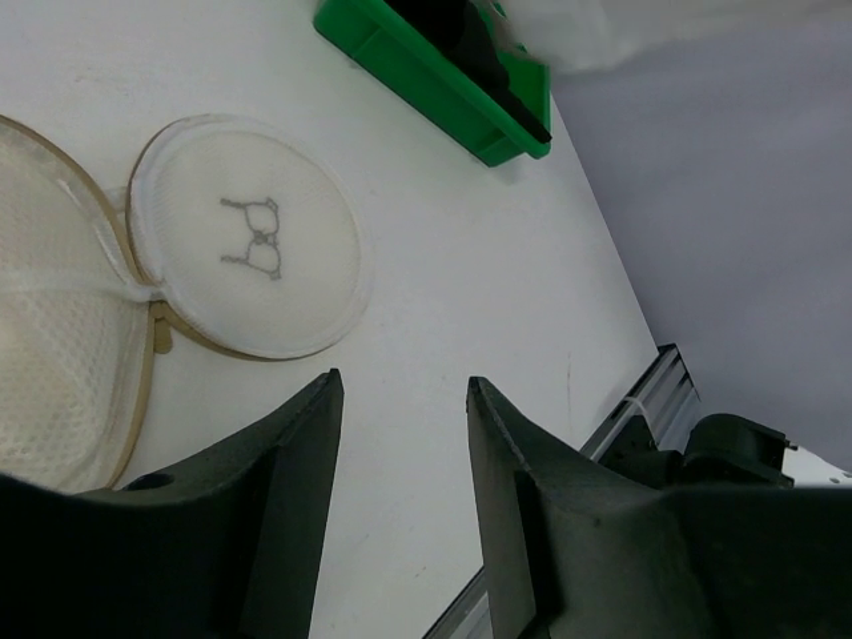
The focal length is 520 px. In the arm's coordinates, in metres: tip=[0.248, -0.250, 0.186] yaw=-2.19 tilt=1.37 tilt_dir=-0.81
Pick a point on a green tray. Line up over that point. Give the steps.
Green tray: at (362, 27)
Going straight down, the gripper lands at: (184, 454)
Gap right in the image ≈ 0.054 m
Gap up in the image ≈ 0.324 m
Image right, in the arm's axes = (cos(yaw), sin(yaw)) = (cos(-2.19), sin(-2.19)) = (-0.580, -0.814)
Image up, in the arm's axes = (-sin(yaw), cos(yaw)) = (0.814, -0.580)
Move = gap right * image right + gap up * image up = 0.054 * (-0.580, -0.814) + 0.324 * (0.814, -0.580) = (0.232, -0.232) m
New position = tip + move = (0.248, -0.250) + (0.232, -0.232) = (0.480, -0.482) m
Length of the move = sqrt(0.232^2 + (-0.232)^2) = 0.328 m
Lined up before moving (within 0.02 m)? 0.328 >= 0.02, so no
